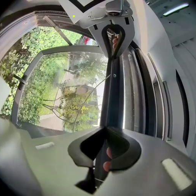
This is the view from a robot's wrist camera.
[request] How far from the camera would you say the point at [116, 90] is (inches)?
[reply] 5.0 inches
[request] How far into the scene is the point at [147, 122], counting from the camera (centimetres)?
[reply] 16.4 centimetres
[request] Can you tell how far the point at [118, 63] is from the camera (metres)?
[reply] 0.144 metres
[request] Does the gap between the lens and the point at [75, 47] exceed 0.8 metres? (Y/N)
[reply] N
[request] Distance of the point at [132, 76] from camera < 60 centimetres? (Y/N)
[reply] Y
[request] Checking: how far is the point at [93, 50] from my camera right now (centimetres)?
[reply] 35.6 centimetres
